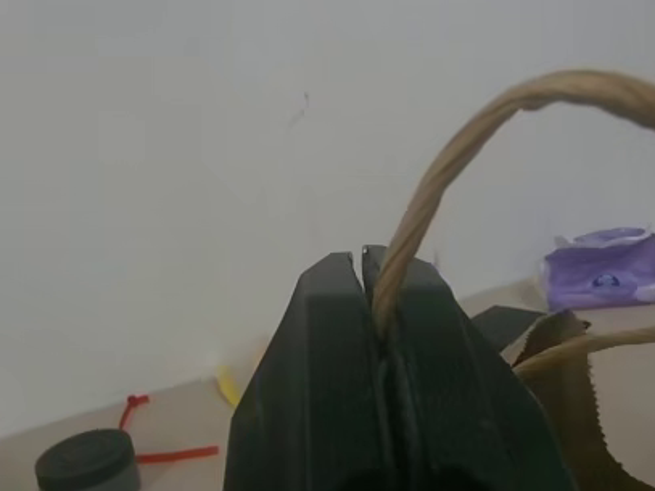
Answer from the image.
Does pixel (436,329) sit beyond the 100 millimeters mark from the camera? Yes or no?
no
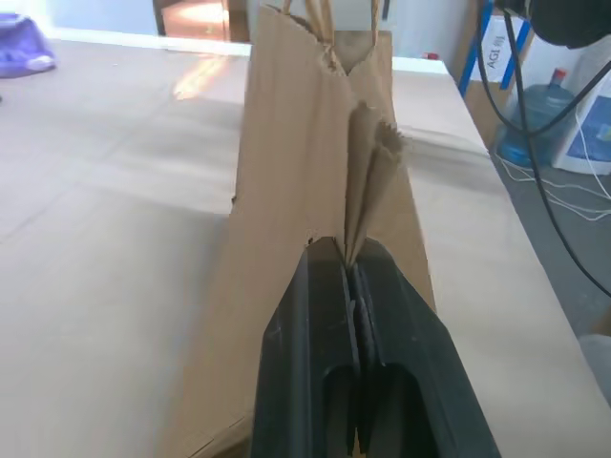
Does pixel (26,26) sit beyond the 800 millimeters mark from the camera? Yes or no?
no
